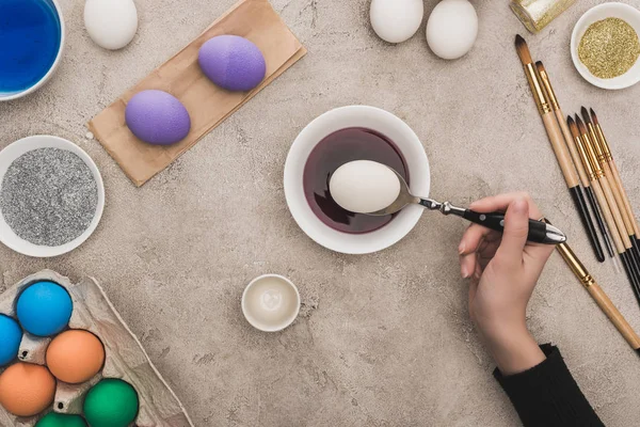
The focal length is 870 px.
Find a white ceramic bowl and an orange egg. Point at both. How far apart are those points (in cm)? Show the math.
White ceramic bowl: at (331, 127), depth ≈ 73.4 cm
Orange egg: at (75, 356), depth ≈ 71.4 cm
Offset in the image plane ≈ 28.2 cm
Depth offset = 73.4 - 71.4 = 2.0 cm
Total distance = sqrt(offset in the image plane^2 + depth offset^2) = sqrt(28.2^2 + 2.0^2) = 28.3 cm
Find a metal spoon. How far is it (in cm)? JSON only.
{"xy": [467, 215], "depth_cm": 71.6}
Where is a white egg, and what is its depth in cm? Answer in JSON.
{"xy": [364, 186], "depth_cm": 69.1}
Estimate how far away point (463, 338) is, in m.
0.79
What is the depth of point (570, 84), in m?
0.79
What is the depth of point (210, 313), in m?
0.78
